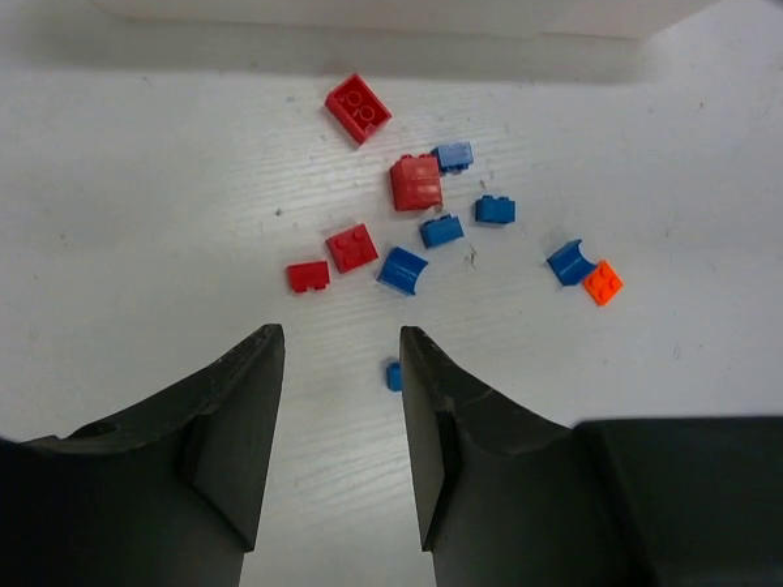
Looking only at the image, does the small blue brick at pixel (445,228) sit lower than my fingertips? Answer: No.
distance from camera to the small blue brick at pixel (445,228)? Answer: From the lens, the small blue brick at pixel (445,228) is about 22 centimetres away.
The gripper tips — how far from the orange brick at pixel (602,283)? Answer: The straight-line distance between the gripper tips and the orange brick at pixel (602,283) is 15 centimetres.
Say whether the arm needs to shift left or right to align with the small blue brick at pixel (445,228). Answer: To bring the tool in line with the small blue brick at pixel (445,228), nudge it right.
